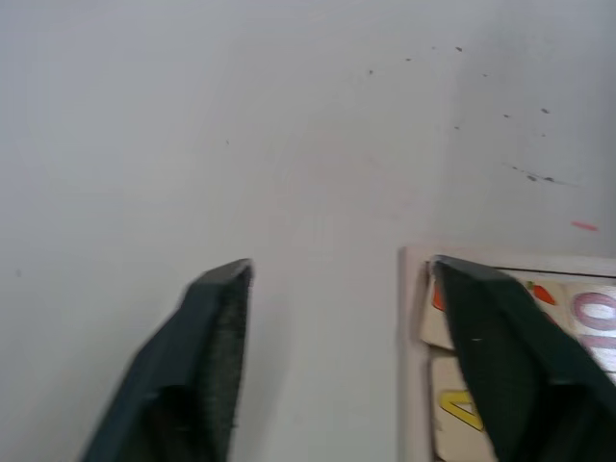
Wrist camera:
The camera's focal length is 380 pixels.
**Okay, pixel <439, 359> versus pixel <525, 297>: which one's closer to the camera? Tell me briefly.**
The closer one is pixel <525, 297>.

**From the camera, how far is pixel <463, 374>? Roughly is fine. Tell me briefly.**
Roughly 8 cm from the viewpoint.

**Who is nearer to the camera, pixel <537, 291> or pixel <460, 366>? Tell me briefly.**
The nearer one is pixel <460, 366>.

